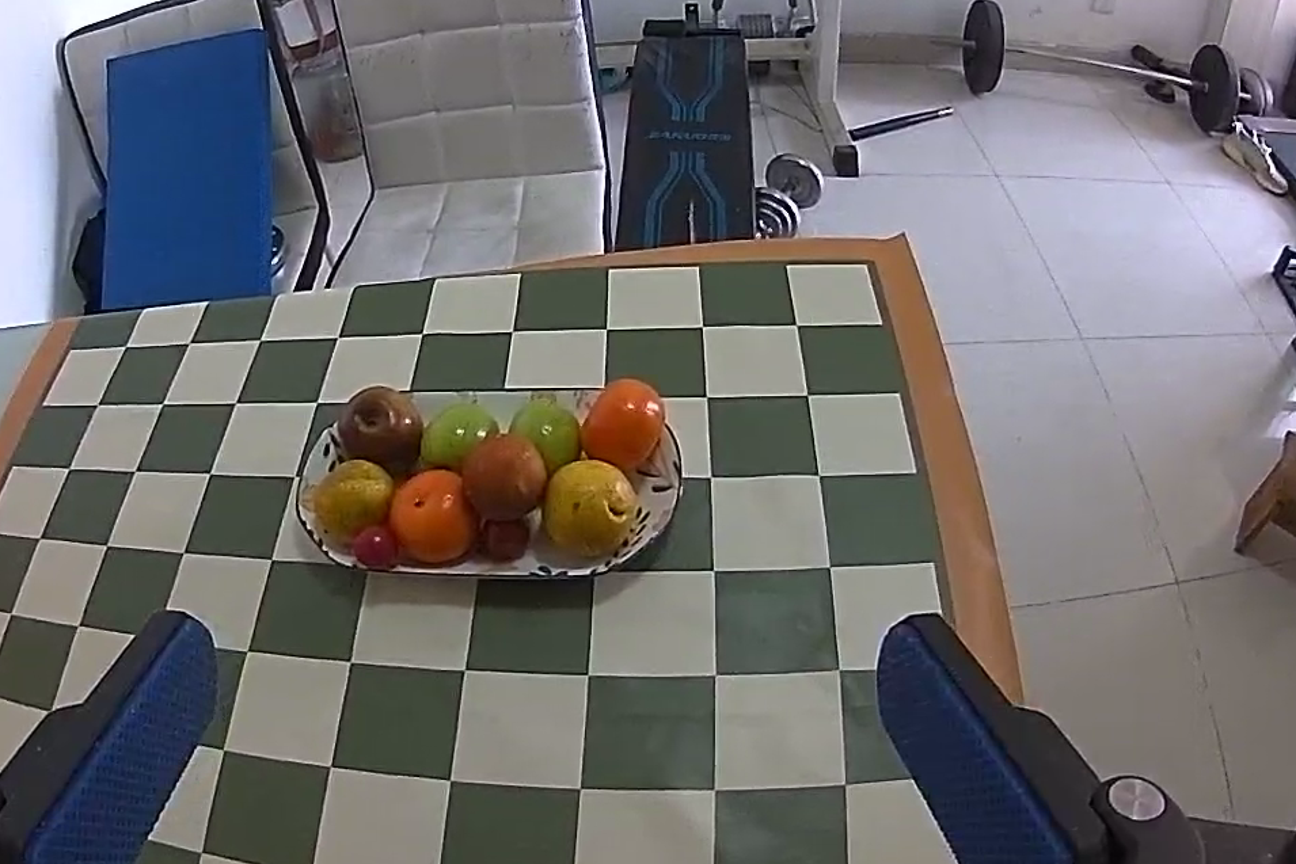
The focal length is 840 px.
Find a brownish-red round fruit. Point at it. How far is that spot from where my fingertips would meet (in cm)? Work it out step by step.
Where the fingertips would meet: pixel (550, 613), depth ≈ 12.9 cm
Brownish-red round fruit: pixel (508, 476), depth ≈ 51.3 cm
Ahead = object depth - fingertip depth = 51.3 - 12.9 = 38.4 cm
Right of the fingertips ≈ -2.3 cm
Down from the fingertips ≈ 2.1 cm
Distance = √(ahead² + right² + down²) = √(38.4² + (-2.3)² + 2.1²) = 38.5 cm
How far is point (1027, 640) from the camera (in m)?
1.128
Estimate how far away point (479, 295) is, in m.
0.741
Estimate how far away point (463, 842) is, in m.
0.440
